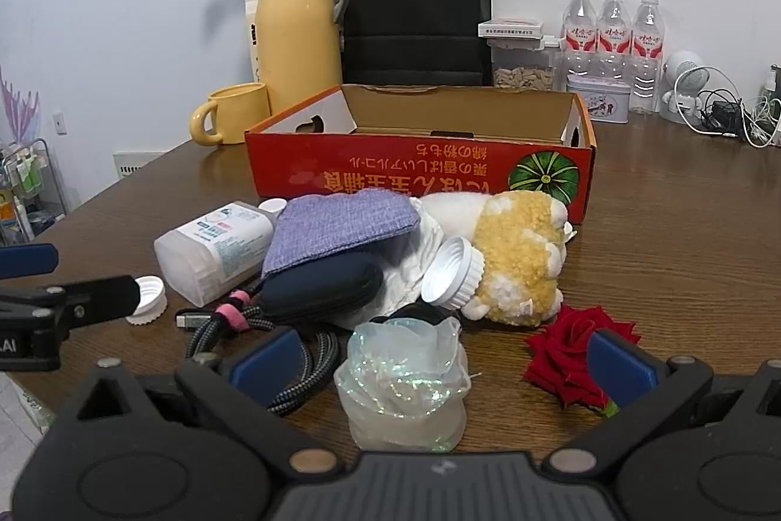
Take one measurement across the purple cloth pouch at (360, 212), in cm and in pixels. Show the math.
True size ≈ 9.4 cm
Endpoints: (271, 240), (409, 197)
Size in pixels = √((409 - 271)² + (240 - 197)²) = 145 px
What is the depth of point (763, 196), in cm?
42.4
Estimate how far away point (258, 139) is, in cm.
39.2
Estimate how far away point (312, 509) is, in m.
0.045
